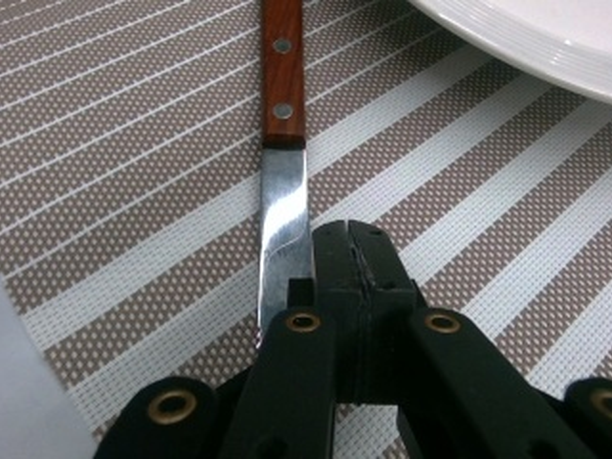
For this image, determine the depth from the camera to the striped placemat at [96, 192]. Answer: 11.9 cm or so.
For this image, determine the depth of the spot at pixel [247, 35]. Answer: 14.9 cm or so.
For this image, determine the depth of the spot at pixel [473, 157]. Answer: 13.4 cm or so.
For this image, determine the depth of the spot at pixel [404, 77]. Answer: 14.6 cm or so.
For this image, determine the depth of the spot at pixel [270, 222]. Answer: 11.6 cm or so.
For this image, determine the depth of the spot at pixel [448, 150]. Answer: 13.4 cm or so.
